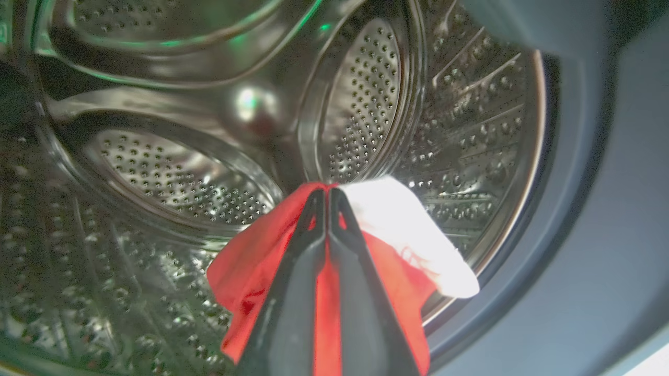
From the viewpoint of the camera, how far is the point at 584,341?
0.464 feet

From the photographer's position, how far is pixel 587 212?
0.143 meters

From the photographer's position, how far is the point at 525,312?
0.178m

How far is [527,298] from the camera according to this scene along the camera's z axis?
17.9 cm

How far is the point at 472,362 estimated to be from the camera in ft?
0.638

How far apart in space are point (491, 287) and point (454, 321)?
0.143 feet

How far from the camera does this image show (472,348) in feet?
0.657

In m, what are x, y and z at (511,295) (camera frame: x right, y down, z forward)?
(0.135, 0.086, 0.191)

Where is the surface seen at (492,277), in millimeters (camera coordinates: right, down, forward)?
(132, 79, 211)

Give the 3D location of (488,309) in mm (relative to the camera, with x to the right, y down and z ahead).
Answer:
(126, 103, 204)

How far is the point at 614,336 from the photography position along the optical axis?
12.9 cm

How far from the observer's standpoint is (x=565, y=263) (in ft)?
0.516

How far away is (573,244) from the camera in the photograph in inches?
6.02
